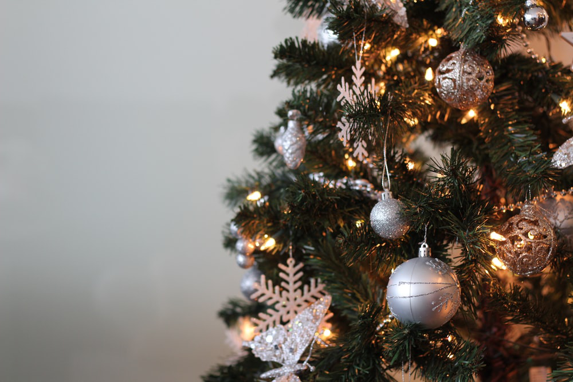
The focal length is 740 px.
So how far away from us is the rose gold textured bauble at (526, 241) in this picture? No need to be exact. 725 millimeters.
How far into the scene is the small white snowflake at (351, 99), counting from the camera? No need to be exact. 760 millimeters.
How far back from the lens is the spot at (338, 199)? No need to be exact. 817 millimeters.
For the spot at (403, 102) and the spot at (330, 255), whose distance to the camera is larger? The spot at (330, 255).
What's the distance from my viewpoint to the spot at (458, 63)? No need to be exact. 772 millimeters.
